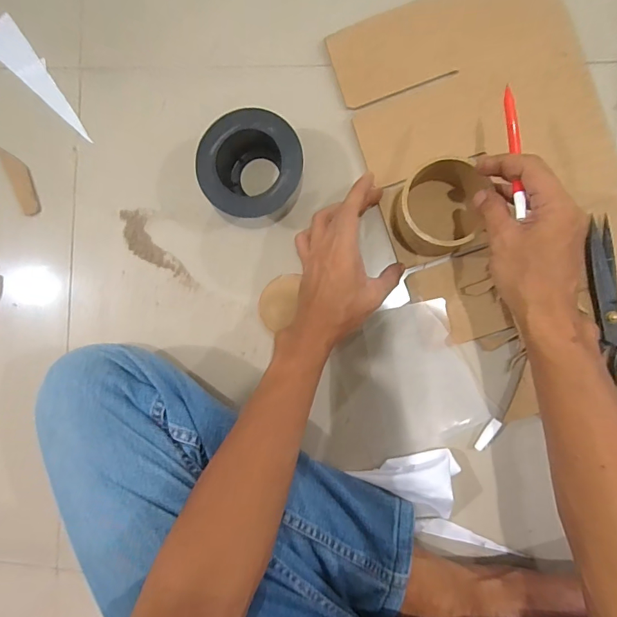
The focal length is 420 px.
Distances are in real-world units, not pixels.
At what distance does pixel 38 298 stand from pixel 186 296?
0.615 feet

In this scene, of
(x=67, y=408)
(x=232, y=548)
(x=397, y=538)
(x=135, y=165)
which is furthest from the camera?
(x=135, y=165)

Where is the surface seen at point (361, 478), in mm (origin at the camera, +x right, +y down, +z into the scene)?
(57, 181, 439)

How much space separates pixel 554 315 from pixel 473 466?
21.2cm

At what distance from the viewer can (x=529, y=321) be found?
31.6cm

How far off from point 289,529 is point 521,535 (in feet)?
0.837

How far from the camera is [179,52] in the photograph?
0.494 m

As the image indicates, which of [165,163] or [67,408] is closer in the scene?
[67,408]

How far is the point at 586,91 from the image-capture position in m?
0.417

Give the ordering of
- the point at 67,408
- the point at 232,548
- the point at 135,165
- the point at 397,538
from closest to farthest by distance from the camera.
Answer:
the point at 232,548
the point at 67,408
the point at 397,538
the point at 135,165

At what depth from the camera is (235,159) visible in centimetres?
47.1

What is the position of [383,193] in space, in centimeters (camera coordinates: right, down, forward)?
(8.2, -12.6, 45.4)

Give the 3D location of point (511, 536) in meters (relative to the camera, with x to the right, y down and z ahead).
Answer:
(0.218, 0.245, 0.441)

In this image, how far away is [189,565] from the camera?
0.297 m

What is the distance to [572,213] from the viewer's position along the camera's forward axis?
31.1 cm

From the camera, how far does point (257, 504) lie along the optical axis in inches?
12.80

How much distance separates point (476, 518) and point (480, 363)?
0.166 metres

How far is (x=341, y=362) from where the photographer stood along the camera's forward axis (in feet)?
1.504

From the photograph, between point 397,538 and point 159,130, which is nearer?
point 397,538

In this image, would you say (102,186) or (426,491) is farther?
(102,186)

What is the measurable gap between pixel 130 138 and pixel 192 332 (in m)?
0.242

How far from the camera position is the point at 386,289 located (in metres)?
0.416

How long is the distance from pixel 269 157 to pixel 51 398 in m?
0.326
